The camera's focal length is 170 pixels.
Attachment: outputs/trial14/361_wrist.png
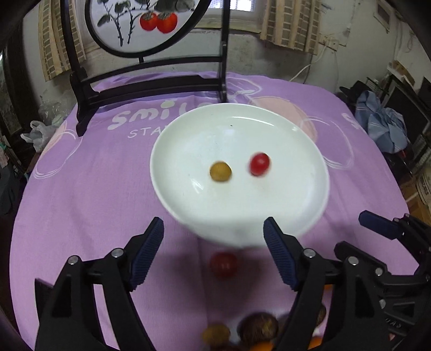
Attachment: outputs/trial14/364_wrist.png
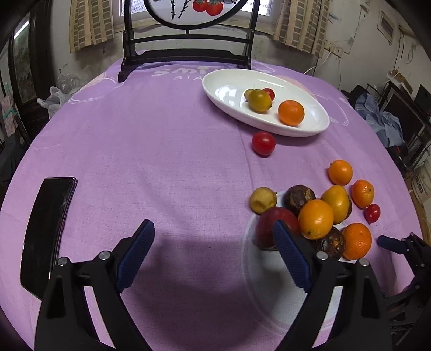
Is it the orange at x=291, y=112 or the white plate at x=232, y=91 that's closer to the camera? the orange
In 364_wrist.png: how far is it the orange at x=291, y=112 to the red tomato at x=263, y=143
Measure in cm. around 9.3 cm
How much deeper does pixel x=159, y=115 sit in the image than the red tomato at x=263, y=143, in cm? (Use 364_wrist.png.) around 4.6 cm
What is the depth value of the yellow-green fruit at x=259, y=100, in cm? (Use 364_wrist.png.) around 24.0 cm
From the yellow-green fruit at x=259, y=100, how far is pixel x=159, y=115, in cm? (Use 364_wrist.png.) around 16.2 cm
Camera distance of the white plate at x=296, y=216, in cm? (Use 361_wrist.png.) around 18.6 cm
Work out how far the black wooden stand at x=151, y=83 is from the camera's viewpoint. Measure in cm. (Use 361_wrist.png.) around 30.6 cm
